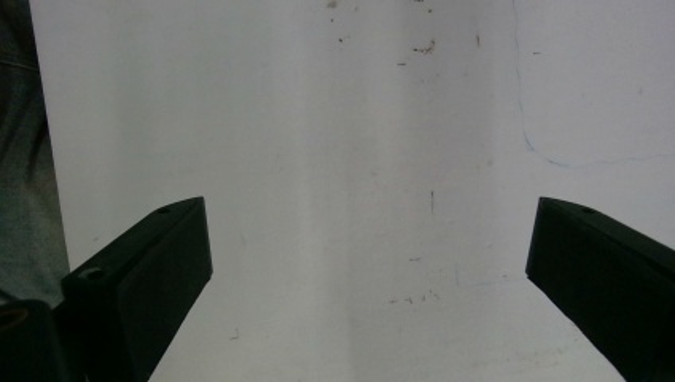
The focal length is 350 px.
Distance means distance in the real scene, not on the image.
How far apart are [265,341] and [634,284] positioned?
210mm

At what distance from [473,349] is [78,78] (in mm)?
310

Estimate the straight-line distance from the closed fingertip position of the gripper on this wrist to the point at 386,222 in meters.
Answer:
0.116

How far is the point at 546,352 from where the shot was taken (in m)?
0.235

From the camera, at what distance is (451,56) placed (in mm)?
219

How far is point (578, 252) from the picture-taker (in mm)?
80

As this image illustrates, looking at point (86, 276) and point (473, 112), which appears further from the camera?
point (473, 112)

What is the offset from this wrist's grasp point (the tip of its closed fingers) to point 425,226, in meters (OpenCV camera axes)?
(0.049, 0.017, 0.114)

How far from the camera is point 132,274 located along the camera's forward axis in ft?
0.206

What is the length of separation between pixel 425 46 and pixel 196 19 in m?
0.144

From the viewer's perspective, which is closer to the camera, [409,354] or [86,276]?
[86,276]

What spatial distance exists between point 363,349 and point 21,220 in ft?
1.113

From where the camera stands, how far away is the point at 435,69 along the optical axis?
22.0cm

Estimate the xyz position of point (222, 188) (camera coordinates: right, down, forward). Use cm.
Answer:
(-7.3, -0.1, 22.1)

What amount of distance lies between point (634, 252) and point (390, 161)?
0.524ft

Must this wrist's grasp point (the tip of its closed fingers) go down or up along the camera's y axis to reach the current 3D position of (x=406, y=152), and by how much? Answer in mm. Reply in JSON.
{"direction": "up", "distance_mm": 31}

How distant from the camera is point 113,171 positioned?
21.9cm

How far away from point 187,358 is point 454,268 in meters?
0.187

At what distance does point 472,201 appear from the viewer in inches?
8.92

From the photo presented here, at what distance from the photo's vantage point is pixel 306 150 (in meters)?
0.221

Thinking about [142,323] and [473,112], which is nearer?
[142,323]

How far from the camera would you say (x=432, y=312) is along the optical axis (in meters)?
0.231

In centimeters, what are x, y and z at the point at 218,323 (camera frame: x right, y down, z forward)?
(-7.8, 8.8, 22.7)

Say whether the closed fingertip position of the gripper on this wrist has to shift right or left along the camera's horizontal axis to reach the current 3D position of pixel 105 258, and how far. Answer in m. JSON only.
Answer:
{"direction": "left", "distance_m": 0.053}

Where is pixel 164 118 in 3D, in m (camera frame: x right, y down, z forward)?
(-0.108, -0.045, 0.217)
